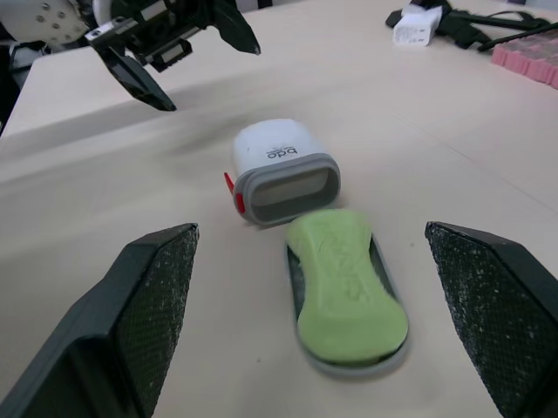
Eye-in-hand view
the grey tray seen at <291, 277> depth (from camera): 19.1 centimeters
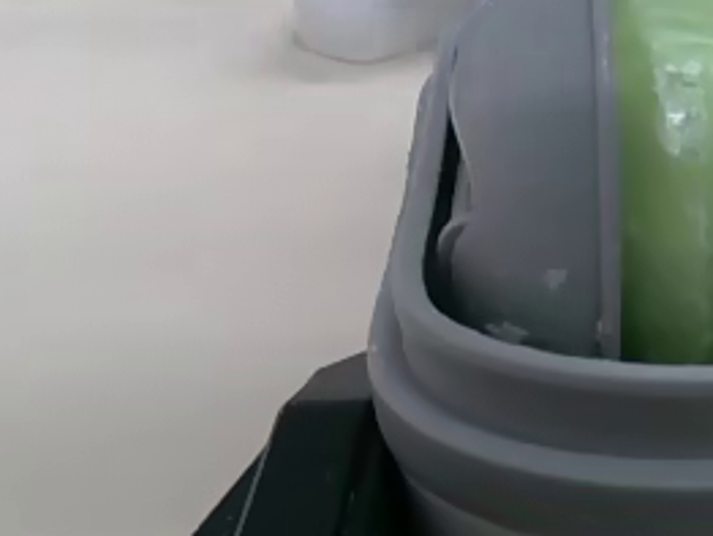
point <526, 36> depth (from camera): 7.5 centimeters
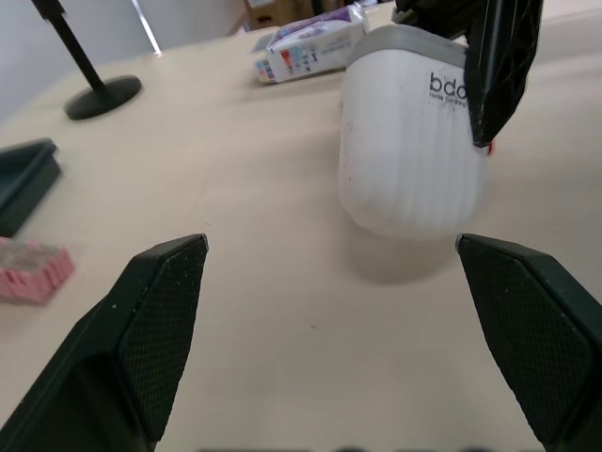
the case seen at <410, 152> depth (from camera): 16.2 centimeters
